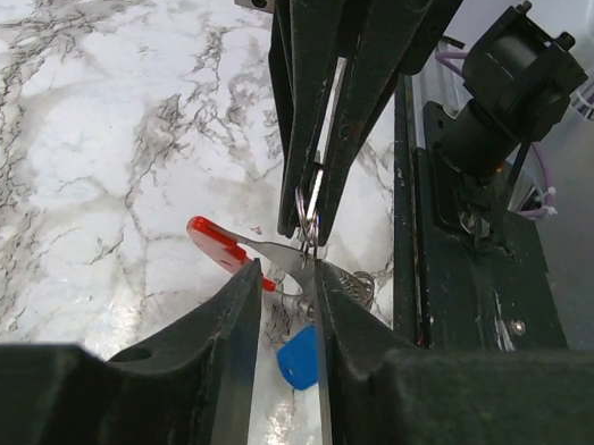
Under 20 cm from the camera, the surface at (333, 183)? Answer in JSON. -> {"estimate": true}
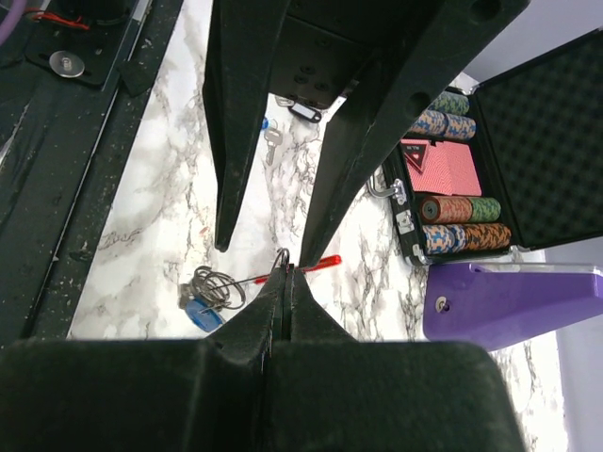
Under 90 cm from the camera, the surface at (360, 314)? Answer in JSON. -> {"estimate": true}
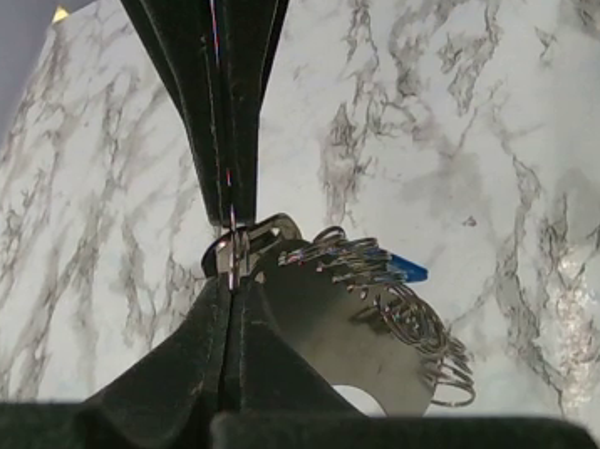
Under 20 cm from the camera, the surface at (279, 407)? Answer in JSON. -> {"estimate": true}
